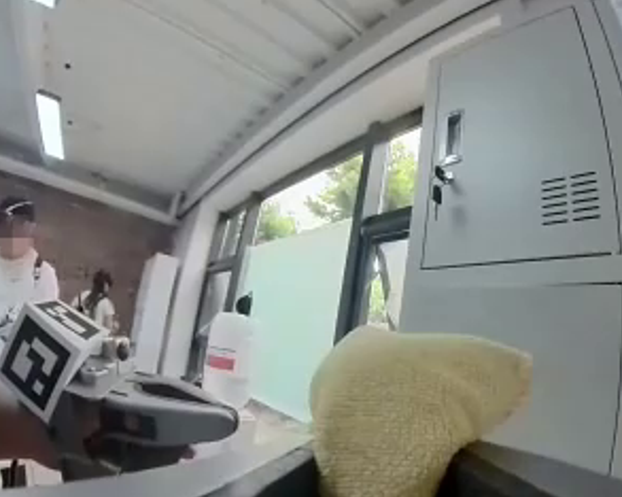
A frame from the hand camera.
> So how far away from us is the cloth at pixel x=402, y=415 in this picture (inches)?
Roughly 3.0 inches from the viewpoint.
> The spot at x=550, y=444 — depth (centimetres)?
22.3 centimetres from the camera.
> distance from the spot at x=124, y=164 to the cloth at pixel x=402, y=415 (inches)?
177.8 inches
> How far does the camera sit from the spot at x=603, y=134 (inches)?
Somewhere near 10.6 inches.
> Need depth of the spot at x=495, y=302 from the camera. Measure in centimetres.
Somewhere near 32.7 centimetres.
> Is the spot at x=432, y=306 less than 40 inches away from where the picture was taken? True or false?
true
